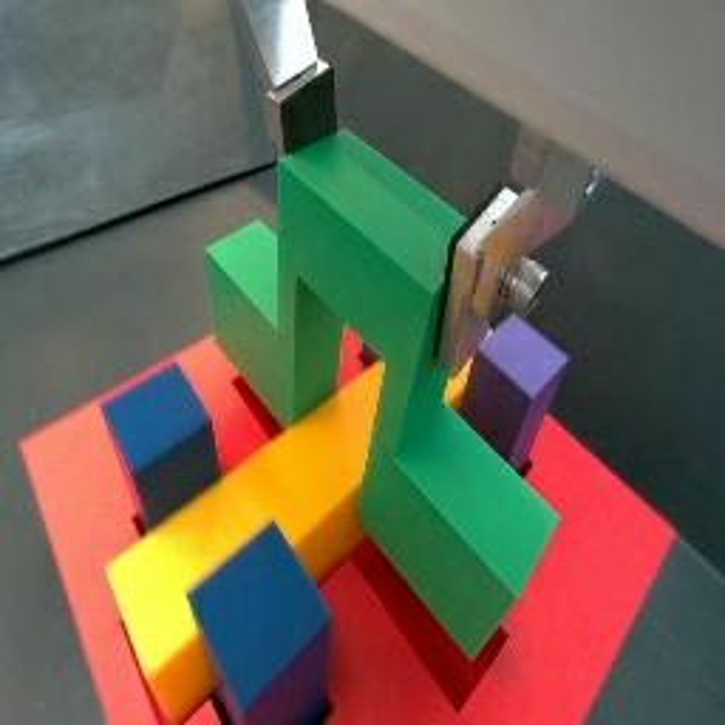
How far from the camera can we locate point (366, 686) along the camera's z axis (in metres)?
0.166

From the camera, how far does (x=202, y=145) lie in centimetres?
46.3

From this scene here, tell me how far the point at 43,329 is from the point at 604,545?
0.385 meters

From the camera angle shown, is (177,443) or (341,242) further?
(177,443)

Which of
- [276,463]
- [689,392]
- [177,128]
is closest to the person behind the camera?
[276,463]

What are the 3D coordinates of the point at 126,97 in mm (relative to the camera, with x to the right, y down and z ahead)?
(-223, -194, 428)

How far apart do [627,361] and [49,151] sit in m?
0.482

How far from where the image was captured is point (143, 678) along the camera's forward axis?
0.165 m

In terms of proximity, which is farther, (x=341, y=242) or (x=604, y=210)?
(x=604, y=210)

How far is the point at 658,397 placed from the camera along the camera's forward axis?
275 millimetres

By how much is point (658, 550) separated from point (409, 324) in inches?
6.88

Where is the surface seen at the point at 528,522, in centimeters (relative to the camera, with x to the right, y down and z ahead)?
(5.5, 3.8, 13.9)

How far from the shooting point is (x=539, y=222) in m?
0.095

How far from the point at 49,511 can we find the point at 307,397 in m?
0.121

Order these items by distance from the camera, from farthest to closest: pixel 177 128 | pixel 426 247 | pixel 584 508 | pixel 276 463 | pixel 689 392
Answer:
pixel 177 128 → pixel 689 392 → pixel 584 508 → pixel 276 463 → pixel 426 247

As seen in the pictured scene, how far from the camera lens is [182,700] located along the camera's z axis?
0.154 meters

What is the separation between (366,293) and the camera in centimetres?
12.6

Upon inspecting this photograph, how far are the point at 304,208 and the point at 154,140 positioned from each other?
14.97 inches

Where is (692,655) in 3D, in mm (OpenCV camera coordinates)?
(183, 119, 237)

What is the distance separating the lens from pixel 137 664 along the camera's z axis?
0.548ft

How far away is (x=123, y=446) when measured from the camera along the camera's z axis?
15.1 cm

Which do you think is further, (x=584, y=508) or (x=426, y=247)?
(x=584, y=508)
